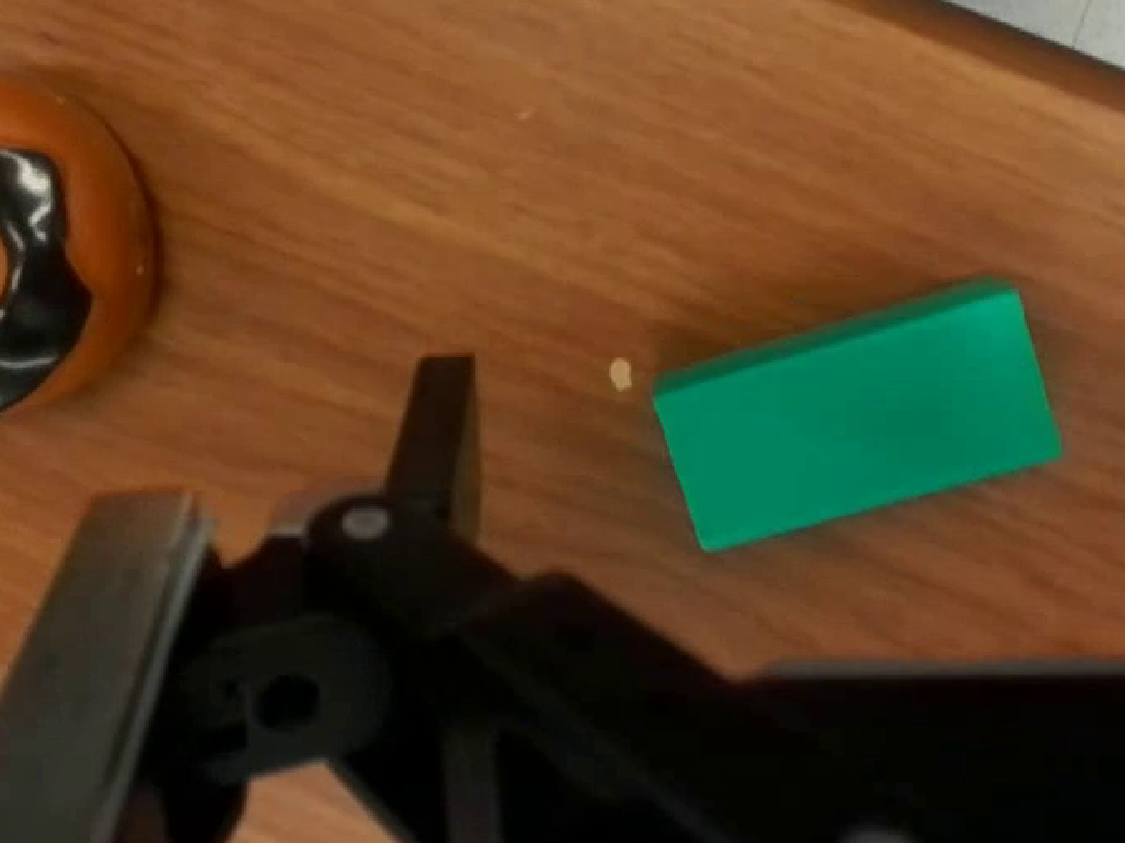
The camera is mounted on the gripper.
Input: How long is the block? Tell me briefly.
Output: The object referred to as the block is roughly 0.060 m long.
Input: Looking at the block, how wide is it? Tell me briefly.
Output: The estimated width of the block is 0.030 m.
Input: what is distance of the block to the camera
Tell me briefly.
Output: The depth of the block is 0.194 m.
